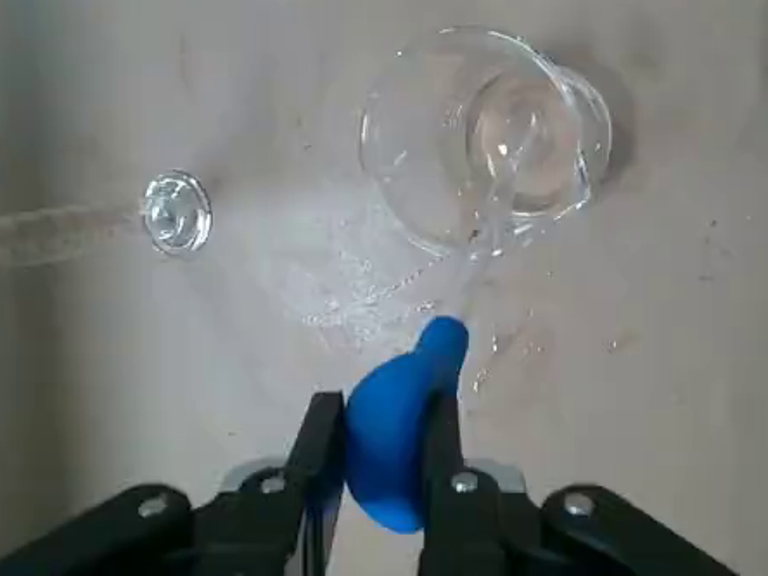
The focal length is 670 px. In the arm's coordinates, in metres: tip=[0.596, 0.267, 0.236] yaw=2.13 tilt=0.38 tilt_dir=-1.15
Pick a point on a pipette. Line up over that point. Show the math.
Pipette: pixel (391, 438)
Going straight down, the gripper lands at: (387, 426)
Offset right in the picture ~ 0.008 m
Offset up in the picture ~ 0.004 m
Picture right, in the arm's axes = (cos(yaw), sin(yaw)) = (cos(2.13), sin(2.13)) = (-0.531, 0.848)
Picture up, in the arm's axes = (-sin(yaw), cos(yaw)) = (-0.848, -0.531)
Move = offset right * picture right + offset up * picture up = 0.008 * (-0.531, 0.848) + 0.004 * (-0.848, -0.531) = (-0.008, 0.005) m
Goal = tip + move = (0.596, 0.267) + (-0.008, 0.005) = (0.588, 0.272) m
Distance to move = sqrt((-0.008)**2 + 0.005**2) = 0.009 m
Lined up already (within 0.02 m)? 0.009 < 0.02, so yes
